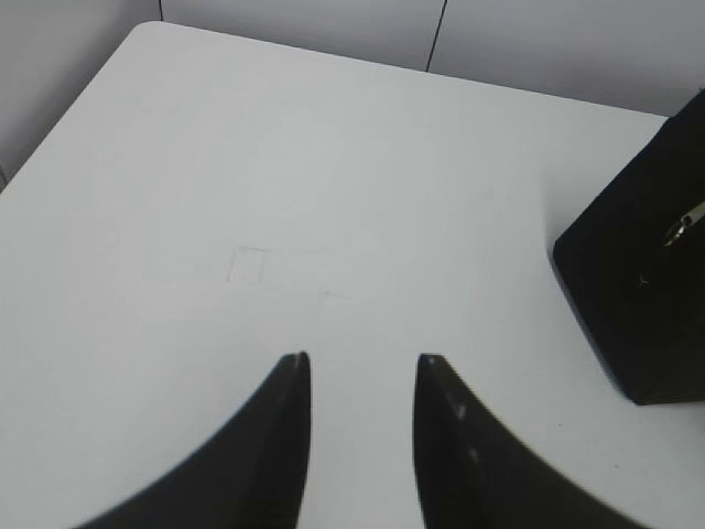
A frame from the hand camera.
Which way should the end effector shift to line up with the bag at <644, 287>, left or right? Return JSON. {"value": "right"}
